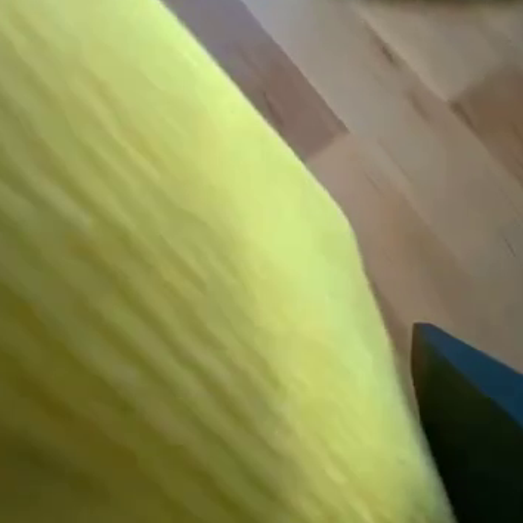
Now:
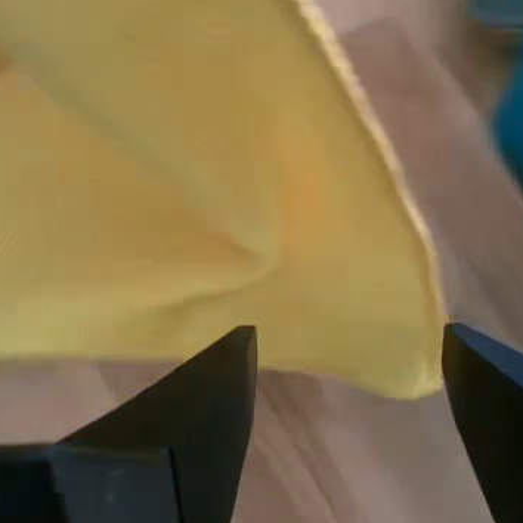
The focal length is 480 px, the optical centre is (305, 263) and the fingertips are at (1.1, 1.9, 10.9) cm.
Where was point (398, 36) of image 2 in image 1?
[522, 80]
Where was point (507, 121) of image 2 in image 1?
out of view
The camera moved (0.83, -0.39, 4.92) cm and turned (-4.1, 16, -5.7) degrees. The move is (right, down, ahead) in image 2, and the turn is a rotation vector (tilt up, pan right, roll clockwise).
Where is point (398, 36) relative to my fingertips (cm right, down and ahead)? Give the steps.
Same point in image 1: (522, 80)
Lens distortion: small
Without the rotation = (522, 80) rotated by (4.1, -16, 5.7) degrees = (396, 72)
Parallax in y = 72 − 36 = 36 px
Pixels from centre = 72 − 263 = -191 px
Depth = (focal length × move down − pixels from centre × move ahead) / parallax = (480 × (-0.39) − (-191) × 4.92) / 36 = (-187.2 − (-939.72)) / 36 = 752.52 / 36 = 20.9 cm
Right of the camera = (x − centre x) × depth / focal length = (398 − 305) × 20.9 / 480 = 4.0 cm
Down from the camera = (y − centre y) × depth / focal length = (36 − 263) × 20.9 / 480 = -9.9 cm
From the fingertips = (right, down, depth) − fingertips = (4.0, -9.9, 20.9) − (1.1, 1.9, 10.9) = (2.9, -11.8, 10.0) cm
Between the fingers? no
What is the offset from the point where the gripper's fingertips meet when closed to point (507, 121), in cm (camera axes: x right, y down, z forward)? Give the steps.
Same point in image 1: out of view, so can't triangulate
Depth ≈ 18.5 cm
Right of the camera = (x − centre x) × depth / focal length = (507 − 305) × 18.5 / 480 = 7.8 cm
Down from the camera = (y − centre y) × depth / focal length = (121 − 263) × 18.5 / 480 = -5.5 cm
From the fingertips = (right, down, depth) − fingertips = (7.8, -5.5, 18.5) − (1.1, 1.9, 10.9) = (6.7, -7.4, 7.6) cm
Between the fingers? no
